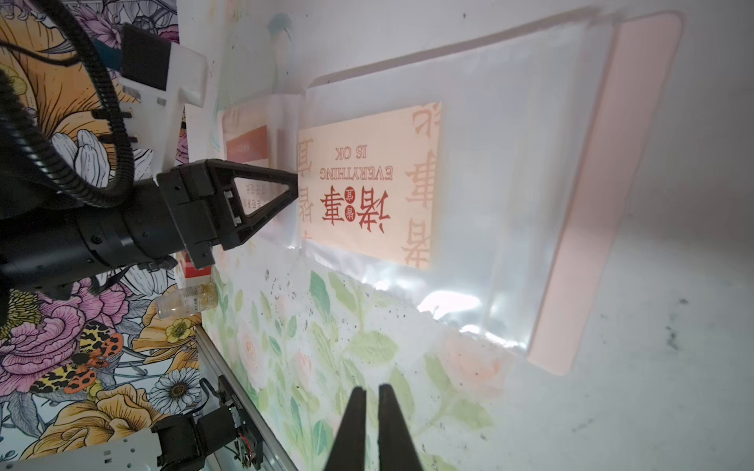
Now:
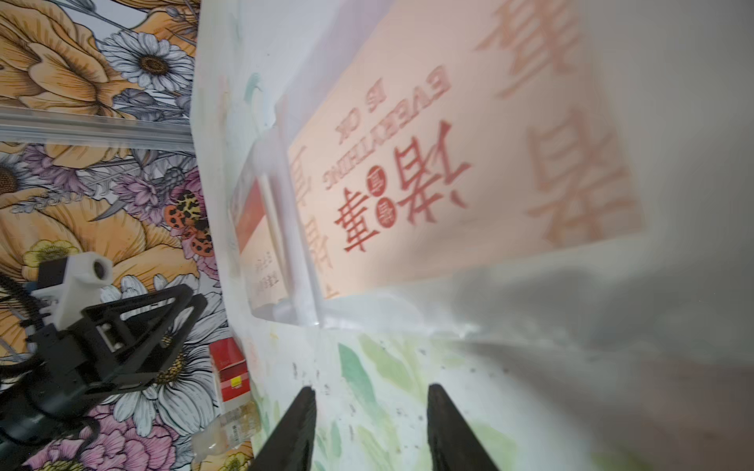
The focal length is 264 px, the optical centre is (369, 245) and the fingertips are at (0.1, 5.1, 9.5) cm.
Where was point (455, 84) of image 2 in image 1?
[394, 180]
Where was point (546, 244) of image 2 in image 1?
[404, 262]
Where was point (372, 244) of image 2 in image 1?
[338, 224]
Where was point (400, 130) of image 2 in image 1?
[367, 179]
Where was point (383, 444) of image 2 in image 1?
[327, 335]
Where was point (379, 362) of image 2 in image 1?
[338, 291]
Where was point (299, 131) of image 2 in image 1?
[313, 126]
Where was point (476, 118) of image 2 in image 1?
[397, 201]
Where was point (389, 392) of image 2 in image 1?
[340, 309]
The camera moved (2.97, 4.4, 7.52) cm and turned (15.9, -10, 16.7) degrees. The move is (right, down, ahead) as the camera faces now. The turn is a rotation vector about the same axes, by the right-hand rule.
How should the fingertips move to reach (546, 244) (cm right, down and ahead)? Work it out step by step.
Same point in image 1: (404, 262)
Lens distortion: small
Corrected for the turn = (404, 262) rotated by (-15.9, 10, -16.7) degrees = (471, 321)
Disparity in y = 321 - 244 = 77 px
Pixels from centre = 321 - 245 = 76 px
Depth = (focal length · move down - pixels from centre · move ahead) / disparity = (264 · 4.4 - 76 · 7.52) / 77 = (1161.6 - 571.52) / 77 = 590.08 / 77 = 7.7 cm
Right of the camera = (x - centre x) · depth / focal length = (546 - 369) · 7.7 / 264 = 5.2 cm
Down from the camera = (y - centre y) · depth / focal length = (244 - 245) · 7.7 / 264 = 0.0 cm
From the fingertips = (right, down, depth) - fingertips = (5.2, 0.0, 7.7) - (0.1, 5.1, 9.5) = (5.1, -5.1, -1.8) cm
If I closed now, would that point be between the fingertips? no
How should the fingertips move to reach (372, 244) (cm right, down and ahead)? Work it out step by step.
Same point in image 1: (338, 224)
Lens distortion: small
Corrected for the turn = (338, 224) rotated by (-15.9, 10, -16.7) degrees = (390, 300)
Disparity in y = 300 - 244 = 56 px
Pixels from centre = 300 - 245 = 55 px
Depth = (focal length · move down - pixels from centre · move ahead) / disparity = (264 · 4.4 - 55 · 7.52) / 56 = (1161.6 - 413.6) / 56 = 748 / 56 = 13.4 cm
Right of the camera = (x - centre x) · depth / focal length = (372 - 369) · 13.4 / 264 = 0.2 cm
Down from the camera = (y - centre y) · depth / focal length = (244 - 245) · 13.4 / 264 = -0.1 cm
From the fingertips = (right, down, depth) - fingertips = (0.2, -0.1, 13.4) - (0.1, 5.1, 9.5) = (0.1, -5.2, 3.9) cm
If I closed now, would that point be between the fingertips? no
